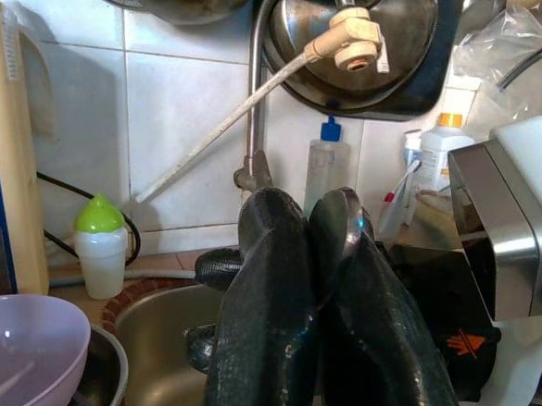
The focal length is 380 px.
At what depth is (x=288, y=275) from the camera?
0.206ft

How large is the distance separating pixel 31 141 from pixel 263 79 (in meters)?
0.31

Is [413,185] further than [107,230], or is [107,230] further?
[413,185]

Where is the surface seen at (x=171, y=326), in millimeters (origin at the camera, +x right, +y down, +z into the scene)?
(-126, 158, 478)

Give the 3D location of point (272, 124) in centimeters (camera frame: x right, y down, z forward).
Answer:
(0.3, -12.2, 57.8)

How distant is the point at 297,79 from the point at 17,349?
0.44 metres

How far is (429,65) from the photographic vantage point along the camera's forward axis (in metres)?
0.61

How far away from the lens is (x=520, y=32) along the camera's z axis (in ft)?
2.21

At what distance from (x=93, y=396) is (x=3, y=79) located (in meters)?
0.24

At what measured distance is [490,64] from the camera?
0.69 metres

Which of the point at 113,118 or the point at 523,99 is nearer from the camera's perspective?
the point at 113,118

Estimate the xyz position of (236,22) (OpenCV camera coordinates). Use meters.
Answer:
(-0.048, -0.252, 0.517)

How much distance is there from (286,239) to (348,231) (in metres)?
0.01

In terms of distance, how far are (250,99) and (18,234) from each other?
11.17 inches

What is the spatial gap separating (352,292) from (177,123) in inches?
19.19

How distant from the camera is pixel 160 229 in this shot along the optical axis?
542 millimetres

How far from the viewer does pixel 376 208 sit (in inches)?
24.93

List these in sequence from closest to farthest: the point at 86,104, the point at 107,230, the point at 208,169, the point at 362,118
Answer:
the point at 107,230 < the point at 86,104 < the point at 208,169 < the point at 362,118

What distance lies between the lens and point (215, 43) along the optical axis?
0.51 meters

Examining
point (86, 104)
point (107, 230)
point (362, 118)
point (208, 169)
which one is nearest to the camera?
point (107, 230)

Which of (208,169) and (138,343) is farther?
(208,169)

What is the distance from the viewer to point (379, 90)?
565 millimetres

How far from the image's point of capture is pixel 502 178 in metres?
0.10
